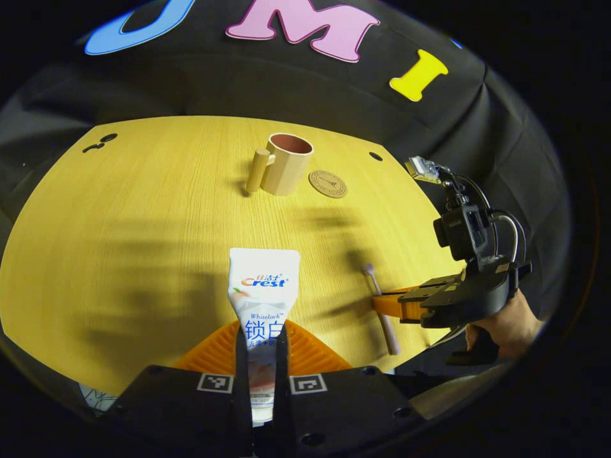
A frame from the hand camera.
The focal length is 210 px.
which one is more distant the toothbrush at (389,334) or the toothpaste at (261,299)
The toothbrush lies farther out.

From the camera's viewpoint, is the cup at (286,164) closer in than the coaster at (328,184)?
yes

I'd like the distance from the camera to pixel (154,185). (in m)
Its depth is about 0.272 m.

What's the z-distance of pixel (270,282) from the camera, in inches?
5.0 in, roughly.

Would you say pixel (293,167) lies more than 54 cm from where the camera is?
no

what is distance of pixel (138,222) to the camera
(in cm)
Approximately 22.1 cm.

